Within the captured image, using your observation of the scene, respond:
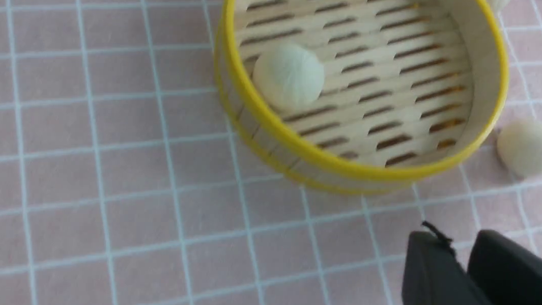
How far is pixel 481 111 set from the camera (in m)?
0.345

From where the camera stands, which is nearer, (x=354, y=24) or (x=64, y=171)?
(x=64, y=171)

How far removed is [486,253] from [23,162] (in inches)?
11.98

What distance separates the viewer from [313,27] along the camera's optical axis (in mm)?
357

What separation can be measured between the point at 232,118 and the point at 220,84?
27 mm

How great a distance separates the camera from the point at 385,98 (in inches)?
13.69

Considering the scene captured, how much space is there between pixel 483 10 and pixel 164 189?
0.908 ft

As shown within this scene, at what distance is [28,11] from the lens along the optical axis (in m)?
0.346

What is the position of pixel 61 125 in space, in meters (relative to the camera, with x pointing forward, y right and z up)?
(0.329, -0.148, 0.019)

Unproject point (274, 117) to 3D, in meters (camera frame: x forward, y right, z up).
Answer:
(0.297, 0.002, 0.023)

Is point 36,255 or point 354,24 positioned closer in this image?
point 36,255

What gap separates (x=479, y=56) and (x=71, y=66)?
1.026ft

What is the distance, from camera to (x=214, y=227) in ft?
1.094

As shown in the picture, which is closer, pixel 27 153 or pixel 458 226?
pixel 27 153

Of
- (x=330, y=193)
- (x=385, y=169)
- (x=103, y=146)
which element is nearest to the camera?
(x=385, y=169)

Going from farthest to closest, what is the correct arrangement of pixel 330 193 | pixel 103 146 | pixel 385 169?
pixel 330 193 → pixel 103 146 → pixel 385 169

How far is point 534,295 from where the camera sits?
8.9 centimetres

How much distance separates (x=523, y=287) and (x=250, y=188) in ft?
0.869

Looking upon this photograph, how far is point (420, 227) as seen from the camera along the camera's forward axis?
1.218 ft

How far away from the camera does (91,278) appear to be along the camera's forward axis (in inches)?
12.06

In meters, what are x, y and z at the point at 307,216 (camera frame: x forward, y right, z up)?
(0.352, 0.028, -0.049)

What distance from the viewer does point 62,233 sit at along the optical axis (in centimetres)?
31.0

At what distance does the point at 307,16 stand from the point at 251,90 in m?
0.101
